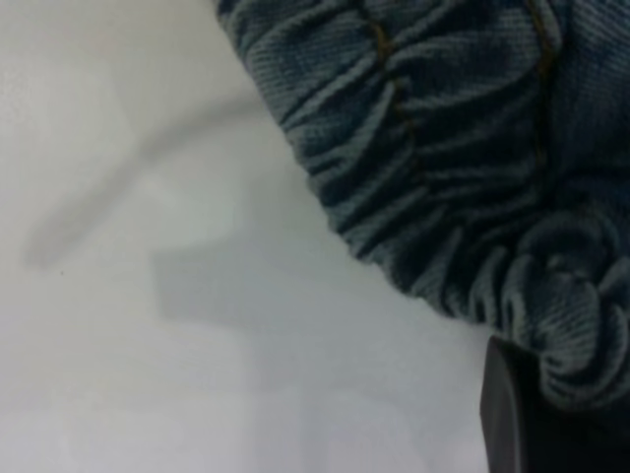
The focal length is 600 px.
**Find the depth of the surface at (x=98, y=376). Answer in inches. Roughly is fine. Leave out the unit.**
7

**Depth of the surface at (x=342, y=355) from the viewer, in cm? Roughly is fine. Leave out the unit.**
17

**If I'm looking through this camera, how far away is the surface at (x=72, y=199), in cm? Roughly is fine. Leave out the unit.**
15

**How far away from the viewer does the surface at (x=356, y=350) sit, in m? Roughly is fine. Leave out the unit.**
0.17

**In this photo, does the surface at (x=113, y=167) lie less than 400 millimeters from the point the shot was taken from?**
Yes

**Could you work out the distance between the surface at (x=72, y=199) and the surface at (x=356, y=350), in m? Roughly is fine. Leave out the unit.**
0.08

